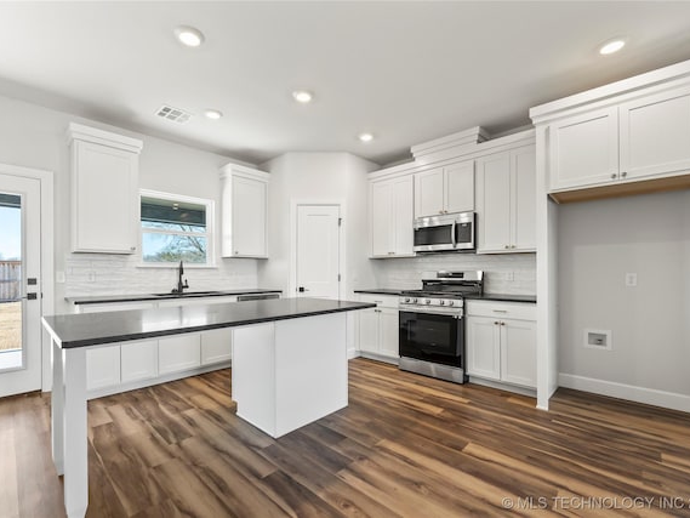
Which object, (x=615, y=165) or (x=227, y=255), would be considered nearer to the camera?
(x=615, y=165)

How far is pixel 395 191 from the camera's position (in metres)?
4.65

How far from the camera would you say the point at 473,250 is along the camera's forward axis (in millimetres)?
3972

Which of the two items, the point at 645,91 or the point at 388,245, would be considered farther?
the point at 388,245

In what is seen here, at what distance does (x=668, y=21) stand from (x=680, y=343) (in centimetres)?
247

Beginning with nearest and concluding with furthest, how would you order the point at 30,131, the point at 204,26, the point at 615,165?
the point at 204,26 → the point at 615,165 → the point at 30,131

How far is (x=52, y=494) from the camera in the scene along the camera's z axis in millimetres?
1765

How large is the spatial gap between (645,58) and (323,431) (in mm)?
3775

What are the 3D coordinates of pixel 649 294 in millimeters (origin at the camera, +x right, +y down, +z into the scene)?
(2697, 312, 3084)

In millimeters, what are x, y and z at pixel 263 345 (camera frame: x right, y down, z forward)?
(-605, 637, 2490)

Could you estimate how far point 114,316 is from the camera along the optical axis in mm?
2075

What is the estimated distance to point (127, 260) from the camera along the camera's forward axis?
12.4ft

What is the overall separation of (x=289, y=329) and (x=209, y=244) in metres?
2.65

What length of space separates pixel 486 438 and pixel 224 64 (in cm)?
343

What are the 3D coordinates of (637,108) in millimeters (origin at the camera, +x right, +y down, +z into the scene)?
(2186, -1127, 2600)

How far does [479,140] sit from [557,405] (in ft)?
9.30

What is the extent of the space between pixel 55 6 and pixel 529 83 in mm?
3518

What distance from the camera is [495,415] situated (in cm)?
282

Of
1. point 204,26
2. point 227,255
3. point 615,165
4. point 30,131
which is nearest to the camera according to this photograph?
point 204,26

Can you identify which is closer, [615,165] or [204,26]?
[204,26]

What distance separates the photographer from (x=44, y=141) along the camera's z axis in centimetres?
325

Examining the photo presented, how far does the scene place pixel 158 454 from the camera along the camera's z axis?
2.18m

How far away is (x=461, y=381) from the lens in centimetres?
357
